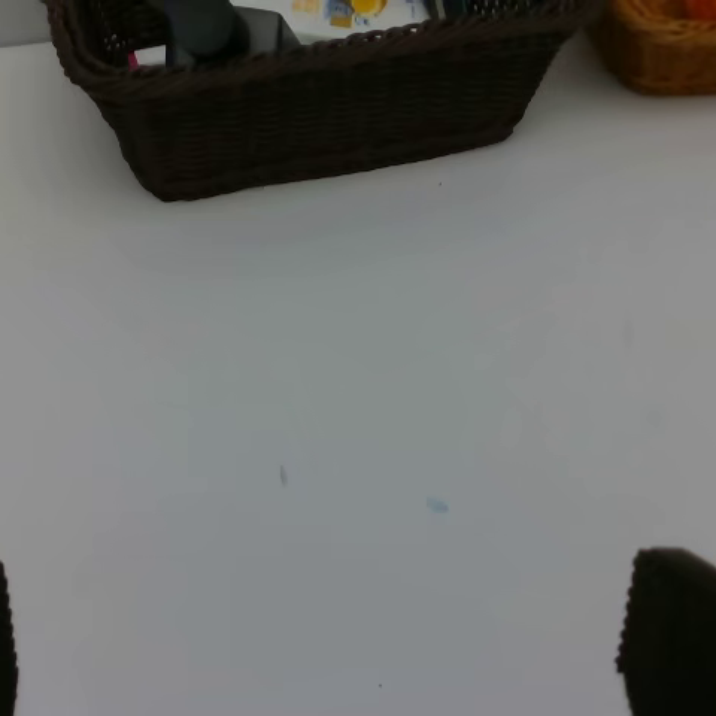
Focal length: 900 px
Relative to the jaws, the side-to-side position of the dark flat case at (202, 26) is 5cm left.
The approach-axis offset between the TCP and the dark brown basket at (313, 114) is 40cm.
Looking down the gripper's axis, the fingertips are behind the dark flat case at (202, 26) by 40cm.
